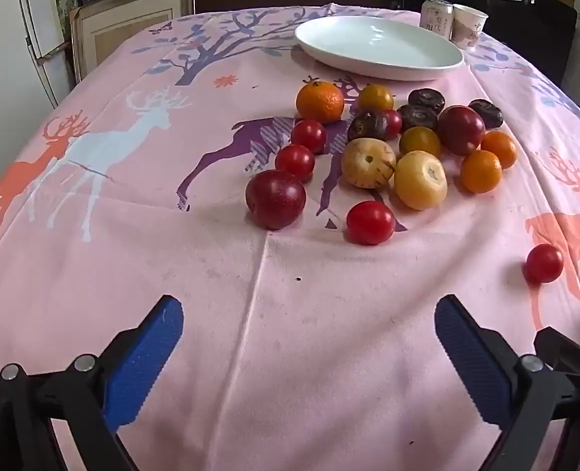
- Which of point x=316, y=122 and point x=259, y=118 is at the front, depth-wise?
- I'd say point x=316, y=122.
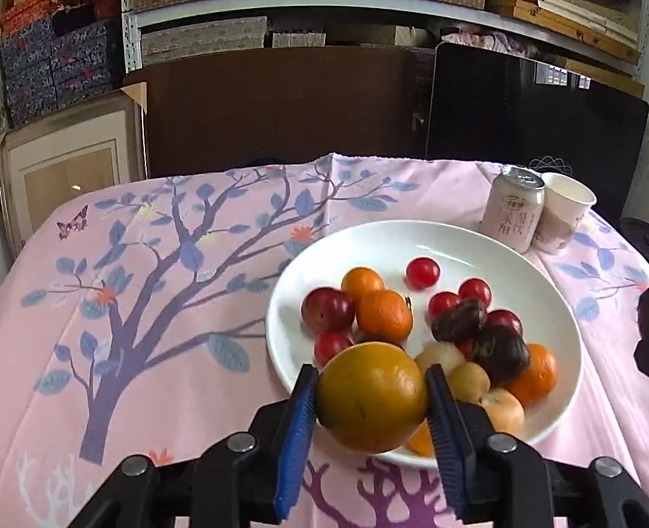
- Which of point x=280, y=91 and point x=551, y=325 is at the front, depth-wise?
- I'd say point x=551, y=325.
